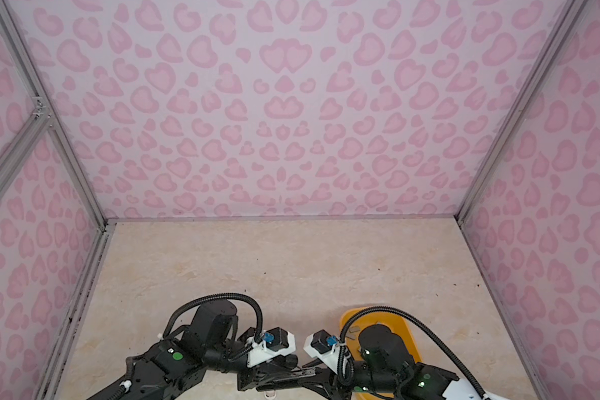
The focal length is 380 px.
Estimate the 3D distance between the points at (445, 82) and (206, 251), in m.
0.782
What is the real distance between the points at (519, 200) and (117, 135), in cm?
110.5
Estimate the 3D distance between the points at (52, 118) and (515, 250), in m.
1.271
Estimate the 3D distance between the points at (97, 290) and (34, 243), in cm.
20.9
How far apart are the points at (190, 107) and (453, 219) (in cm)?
89.9
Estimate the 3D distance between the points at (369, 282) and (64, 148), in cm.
92.5
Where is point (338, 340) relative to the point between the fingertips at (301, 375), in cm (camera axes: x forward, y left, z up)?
-10.5, -5.6, 9.8
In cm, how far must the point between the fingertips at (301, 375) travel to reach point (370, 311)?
21.8
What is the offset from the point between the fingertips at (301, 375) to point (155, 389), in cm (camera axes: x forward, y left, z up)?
-24.3, 22.9, 6.2
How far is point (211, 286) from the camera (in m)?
1.075
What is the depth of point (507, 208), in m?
1.064
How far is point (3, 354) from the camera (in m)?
0.823
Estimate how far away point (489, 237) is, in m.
1.152
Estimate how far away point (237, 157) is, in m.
1.097
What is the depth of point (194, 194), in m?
1.202
